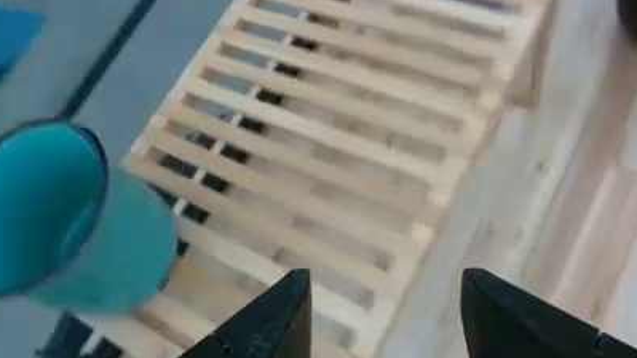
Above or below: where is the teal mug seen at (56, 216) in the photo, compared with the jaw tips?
above
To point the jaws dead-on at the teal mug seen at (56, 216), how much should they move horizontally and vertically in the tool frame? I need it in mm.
198 left / 69 down
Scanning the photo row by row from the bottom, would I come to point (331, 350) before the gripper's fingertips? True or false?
true
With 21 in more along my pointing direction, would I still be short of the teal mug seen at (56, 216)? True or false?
false
